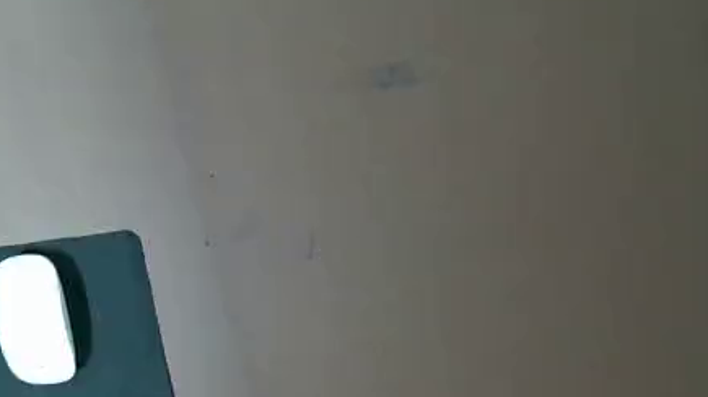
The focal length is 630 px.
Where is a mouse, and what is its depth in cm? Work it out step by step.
Location: (31, 321)
Edges: (18, 257), (44, 384)
Apparent size = sqrt((44 - 18)^2 + (384 - 257)^2) = 130 px
Real size: about 11.0 cm
Distance = focal length * real size / apparent size = 630 * 11.0 / 130 = 53.3 cm
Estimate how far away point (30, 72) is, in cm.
49.4
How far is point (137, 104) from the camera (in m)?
0.498
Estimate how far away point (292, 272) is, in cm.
52.5
